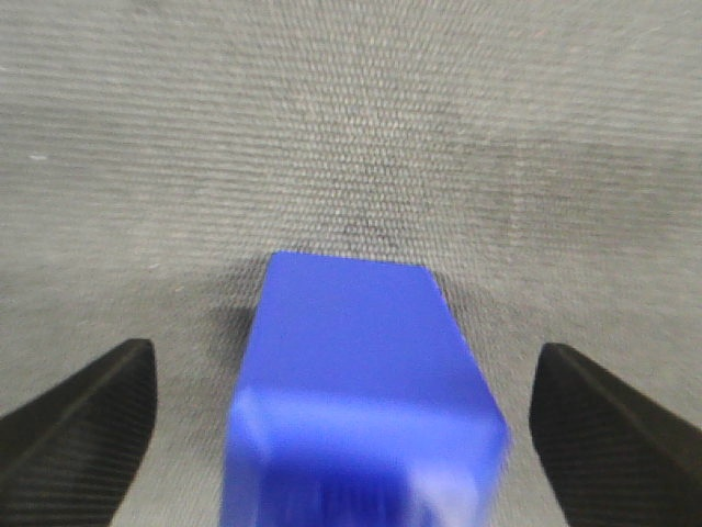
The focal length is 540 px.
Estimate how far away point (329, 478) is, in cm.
8.8
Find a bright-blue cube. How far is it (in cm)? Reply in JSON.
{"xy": [366, 423], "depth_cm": 8.7}
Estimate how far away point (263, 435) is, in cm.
8.6
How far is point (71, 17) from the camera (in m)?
0.132
